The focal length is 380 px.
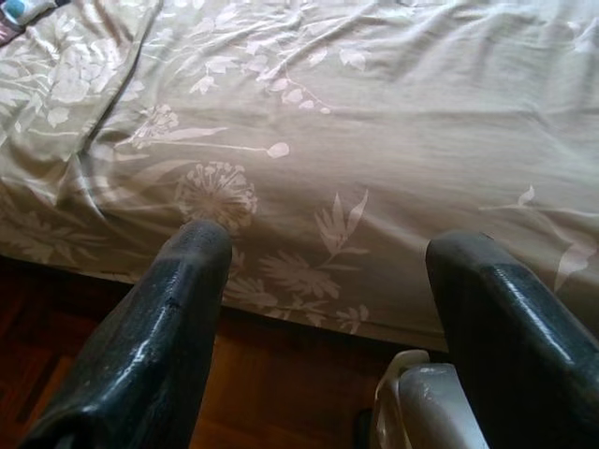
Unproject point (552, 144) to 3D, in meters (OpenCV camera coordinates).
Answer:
(0.233, -0.074, 0.341)

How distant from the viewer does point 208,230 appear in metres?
0.094

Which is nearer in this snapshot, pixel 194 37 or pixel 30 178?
pixel 30 178

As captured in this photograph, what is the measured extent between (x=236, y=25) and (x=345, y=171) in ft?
0.900

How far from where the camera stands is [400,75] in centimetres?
40.6

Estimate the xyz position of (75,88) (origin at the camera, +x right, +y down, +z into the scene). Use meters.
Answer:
(-0.271, -0.166, 0.454)

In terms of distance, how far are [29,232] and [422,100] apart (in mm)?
508

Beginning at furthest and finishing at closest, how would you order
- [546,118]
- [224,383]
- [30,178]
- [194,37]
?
[224,383], [194,37], [30,178], [546,118]

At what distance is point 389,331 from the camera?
45.6 centimetres

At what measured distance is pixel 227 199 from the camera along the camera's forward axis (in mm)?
371

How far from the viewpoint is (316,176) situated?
0.358 meters

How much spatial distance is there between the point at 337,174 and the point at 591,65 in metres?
0.289

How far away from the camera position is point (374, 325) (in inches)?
18.08

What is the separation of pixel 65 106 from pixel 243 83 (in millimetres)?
214

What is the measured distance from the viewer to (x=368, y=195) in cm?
34.4

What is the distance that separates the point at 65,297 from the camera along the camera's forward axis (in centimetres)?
81.1

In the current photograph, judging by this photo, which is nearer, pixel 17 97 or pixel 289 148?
pixel 289 148

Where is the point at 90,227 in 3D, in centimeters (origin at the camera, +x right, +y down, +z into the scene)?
(-24.1, 0.4, 43.3)

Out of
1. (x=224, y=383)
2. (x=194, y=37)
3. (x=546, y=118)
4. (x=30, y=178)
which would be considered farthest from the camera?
(x=224, y=383)

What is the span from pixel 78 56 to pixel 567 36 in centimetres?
58.4

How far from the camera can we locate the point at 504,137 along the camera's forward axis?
35.0cm

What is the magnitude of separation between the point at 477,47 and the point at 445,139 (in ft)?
0.465

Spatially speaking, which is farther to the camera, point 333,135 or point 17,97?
point 17,97
